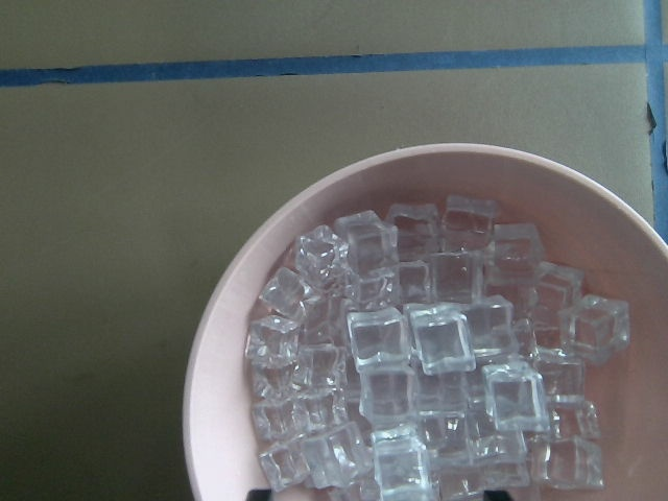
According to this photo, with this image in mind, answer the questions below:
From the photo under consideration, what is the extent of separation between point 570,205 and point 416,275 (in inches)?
2.78

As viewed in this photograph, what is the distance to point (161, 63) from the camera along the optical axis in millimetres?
278

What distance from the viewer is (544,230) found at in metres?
0.23

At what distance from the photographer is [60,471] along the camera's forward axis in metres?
0.28

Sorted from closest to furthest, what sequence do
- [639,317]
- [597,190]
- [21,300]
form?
1. [597,190]
2. [639,317]
3. [21,300]

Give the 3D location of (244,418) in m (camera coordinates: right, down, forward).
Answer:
(-0.042, 0.079, 0.226)

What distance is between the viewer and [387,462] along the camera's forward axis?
8.61 inches

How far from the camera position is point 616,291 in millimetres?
217

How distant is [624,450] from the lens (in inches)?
8.67

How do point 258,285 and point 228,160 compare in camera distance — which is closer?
point 258,285

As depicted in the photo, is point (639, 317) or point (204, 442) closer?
point (204, 442)

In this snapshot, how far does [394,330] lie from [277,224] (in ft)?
0.25

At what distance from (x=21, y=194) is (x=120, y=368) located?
4.54 inches

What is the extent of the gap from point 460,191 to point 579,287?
0.07 meters

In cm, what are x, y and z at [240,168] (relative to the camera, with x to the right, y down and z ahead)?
(-5.5, -4.6, 27.9)

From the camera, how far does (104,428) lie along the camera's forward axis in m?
0.28

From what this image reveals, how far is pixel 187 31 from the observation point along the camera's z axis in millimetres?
279

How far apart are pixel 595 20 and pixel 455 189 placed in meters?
0.16

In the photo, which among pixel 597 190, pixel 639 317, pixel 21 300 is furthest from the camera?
pixel 21 300

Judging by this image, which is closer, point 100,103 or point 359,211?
point 359,211

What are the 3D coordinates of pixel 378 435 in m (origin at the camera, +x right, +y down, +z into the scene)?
(0.019, 0.084, 0.218)

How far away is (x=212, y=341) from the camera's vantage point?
0.614ft
